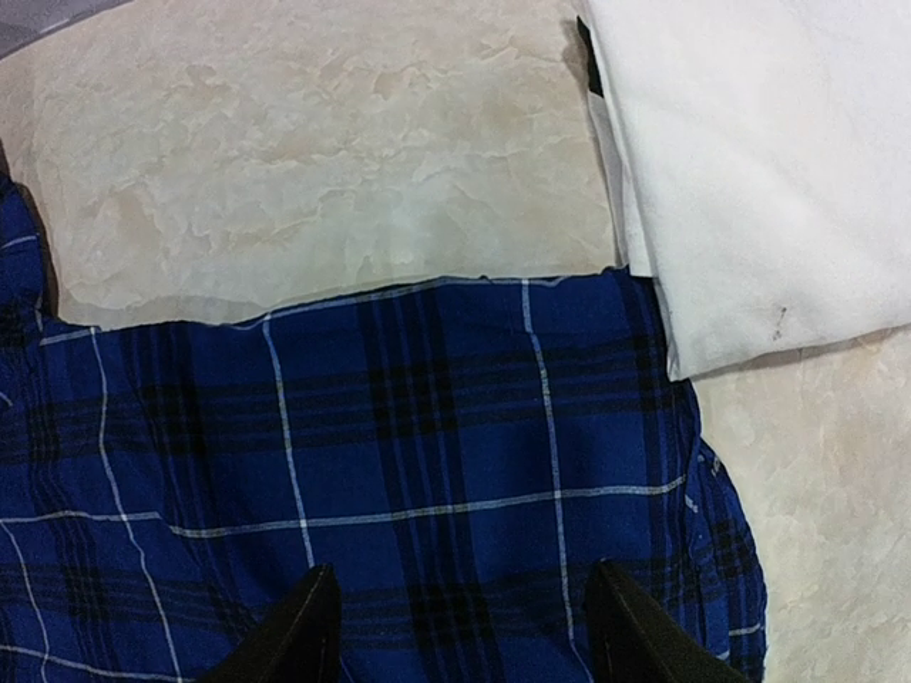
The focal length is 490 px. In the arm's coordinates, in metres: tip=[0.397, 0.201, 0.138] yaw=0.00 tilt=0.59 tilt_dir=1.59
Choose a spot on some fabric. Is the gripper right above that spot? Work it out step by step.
Fabric: pixel (457, 441)
Spot straight below the gripper: (466, 496)
Error right in the picture ~ -0.004 m
Error up in the picture ~ 0.026 m
Picture right, in the arm's axes = (cos(yaw), sin(yaw)) = (cos(0.00), sin(0.00)) = (1.000, 0.000)
Picture up, in the arm's axes = (-sin(yaw), cos(yaw)) = (0.000, 1.000)
Move = error right * picture right + error up * picture up = -0.004 * (1.000, 0.000) + 0.026 * (0.000, 1.000) = (-0.004, 0.026) m
New position = tip + move = (0.397, 0.201) + (-0.004, 0.026) = (0.393, 0.227) m
Distance to move = sqrt((-0.004)**2 + 0.026**2) = 0.026 m
Lined up (within 0.02 m)? 0.026 >= 0.02, so no
